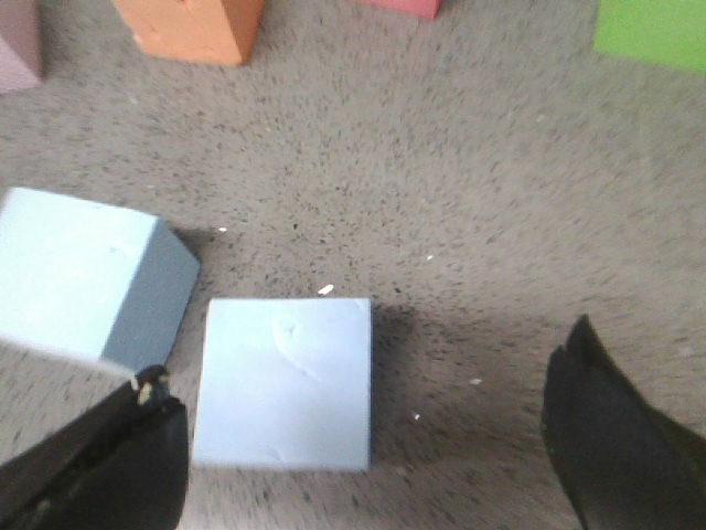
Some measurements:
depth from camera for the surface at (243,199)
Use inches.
10.8 in from the camera.
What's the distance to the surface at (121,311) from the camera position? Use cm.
The camera is 19.4 cm from the surface at (121,311).
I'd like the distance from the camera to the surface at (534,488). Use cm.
I'd say 22.0 cm.
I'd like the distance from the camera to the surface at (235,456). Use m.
Somewhere near 0.173 m.
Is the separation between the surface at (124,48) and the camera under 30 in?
yes
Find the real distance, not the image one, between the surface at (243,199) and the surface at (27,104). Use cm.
I'd say 13.6 cm.
